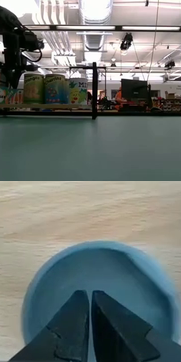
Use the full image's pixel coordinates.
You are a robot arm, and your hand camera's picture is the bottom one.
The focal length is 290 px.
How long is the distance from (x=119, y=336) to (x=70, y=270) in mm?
64

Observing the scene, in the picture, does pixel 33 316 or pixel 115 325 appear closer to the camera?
pixel 115 325

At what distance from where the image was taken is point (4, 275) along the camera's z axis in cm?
17.4

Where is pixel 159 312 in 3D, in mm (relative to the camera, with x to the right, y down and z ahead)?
(29, 18, 130)

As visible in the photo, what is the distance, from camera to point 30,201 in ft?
0.565

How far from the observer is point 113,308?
9.0cm

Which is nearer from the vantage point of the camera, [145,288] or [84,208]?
[145,288]

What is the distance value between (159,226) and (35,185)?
0.079m

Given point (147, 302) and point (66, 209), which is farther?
point (66, 209)

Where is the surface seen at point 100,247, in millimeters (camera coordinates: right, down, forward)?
(4, -11, 129)

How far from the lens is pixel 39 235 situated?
0.174m

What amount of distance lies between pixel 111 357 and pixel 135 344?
0.042ft

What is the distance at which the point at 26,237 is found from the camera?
17.4 cm

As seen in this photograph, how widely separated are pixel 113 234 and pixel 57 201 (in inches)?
1.57

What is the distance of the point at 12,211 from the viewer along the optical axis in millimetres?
172

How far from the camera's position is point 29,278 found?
0.175 metres

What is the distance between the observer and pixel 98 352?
0.297 feet
